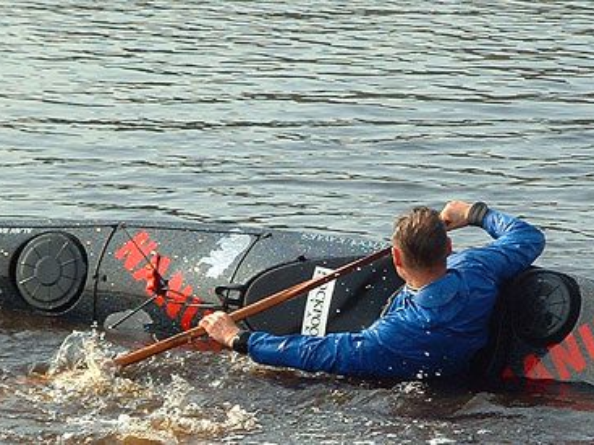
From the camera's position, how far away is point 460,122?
17.4 meters

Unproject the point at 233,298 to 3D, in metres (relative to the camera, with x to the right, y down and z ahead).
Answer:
(-0.32, 0.39, 9.91)

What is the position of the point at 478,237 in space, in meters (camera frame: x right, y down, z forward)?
(1.22, 0.10, 12.99)

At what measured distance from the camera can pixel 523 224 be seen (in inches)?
373

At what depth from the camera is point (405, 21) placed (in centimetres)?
2427

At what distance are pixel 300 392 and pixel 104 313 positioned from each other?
5.17 ft

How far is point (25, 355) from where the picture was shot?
9884mm

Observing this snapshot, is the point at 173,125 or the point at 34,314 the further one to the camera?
the point at 173,125

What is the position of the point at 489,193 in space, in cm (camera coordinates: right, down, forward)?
(145, -22, 1446)

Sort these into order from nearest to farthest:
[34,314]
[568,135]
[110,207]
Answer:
1. [34,314]
2. [110,207]
3. [568,135]

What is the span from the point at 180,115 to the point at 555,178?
13.3ft

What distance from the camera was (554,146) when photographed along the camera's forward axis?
16.3 meters

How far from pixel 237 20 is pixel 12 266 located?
45.2 feet

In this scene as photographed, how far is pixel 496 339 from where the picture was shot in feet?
30.4

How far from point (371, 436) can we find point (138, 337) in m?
2.04

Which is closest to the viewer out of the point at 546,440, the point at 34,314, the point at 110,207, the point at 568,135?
the point at 546,440

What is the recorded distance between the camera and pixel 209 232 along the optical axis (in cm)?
1030

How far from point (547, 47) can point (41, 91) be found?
6501 millimetres

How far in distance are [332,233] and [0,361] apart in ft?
11.8

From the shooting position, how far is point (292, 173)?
49.4 ft

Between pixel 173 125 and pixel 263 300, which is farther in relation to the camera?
pixel 173 125

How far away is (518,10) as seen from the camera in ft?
83.7

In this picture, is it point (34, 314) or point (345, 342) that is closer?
point (345, 342)
